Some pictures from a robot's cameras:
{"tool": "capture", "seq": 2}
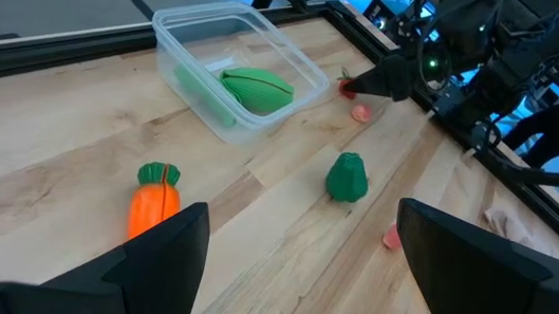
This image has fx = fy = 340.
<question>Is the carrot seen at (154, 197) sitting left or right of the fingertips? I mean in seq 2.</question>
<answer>Left</answer>
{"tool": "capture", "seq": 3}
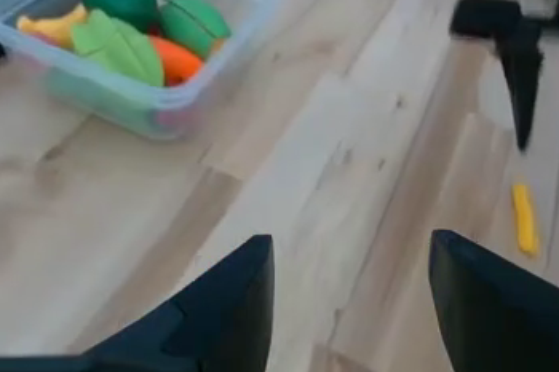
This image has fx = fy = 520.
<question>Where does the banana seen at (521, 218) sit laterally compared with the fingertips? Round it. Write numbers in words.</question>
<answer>Right six inches</answer>
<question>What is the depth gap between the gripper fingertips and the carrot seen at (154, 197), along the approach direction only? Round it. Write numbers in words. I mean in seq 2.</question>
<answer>Six inches</answer>
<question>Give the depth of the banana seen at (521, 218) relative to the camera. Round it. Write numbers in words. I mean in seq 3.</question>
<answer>Fifteen inches</answer>
